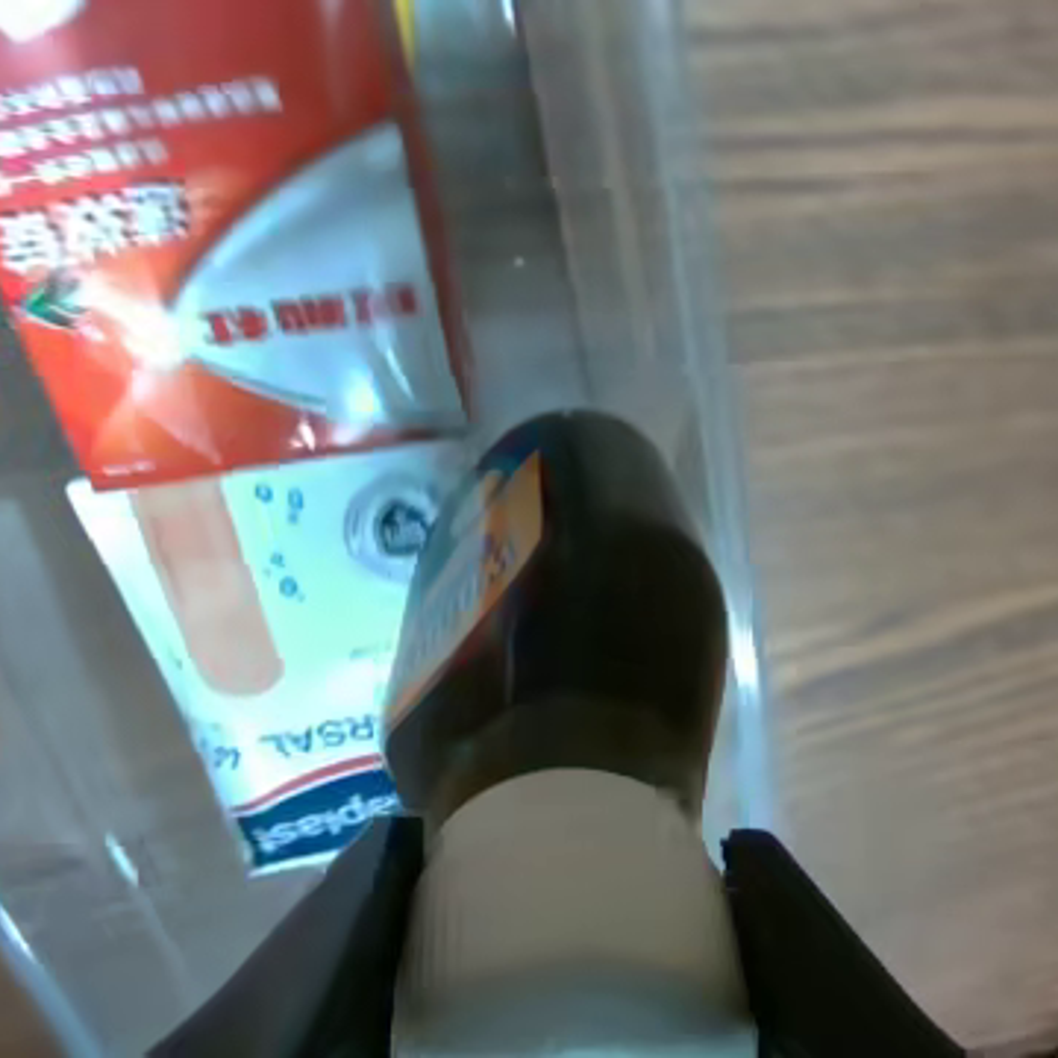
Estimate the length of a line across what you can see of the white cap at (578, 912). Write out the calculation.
Physical size ≈ 2.5 cm
Edge pixels: (415, 912), (727, 912)
Size in pixels = 727 - 415 = 312 px
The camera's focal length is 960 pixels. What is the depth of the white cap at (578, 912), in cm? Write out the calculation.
Distance from the camera = focal length * physical size / size in pixels = 960 * 2.5 / 312 = 7.7 cm
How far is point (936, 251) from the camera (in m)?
0.226
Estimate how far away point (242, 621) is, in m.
0.181
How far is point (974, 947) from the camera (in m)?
0.330
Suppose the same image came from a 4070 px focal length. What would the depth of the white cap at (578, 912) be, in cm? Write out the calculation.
Distance from the camera = focal length * physical size / size in pixels = 4070 * 2.5 / 312 = 32.6 cm
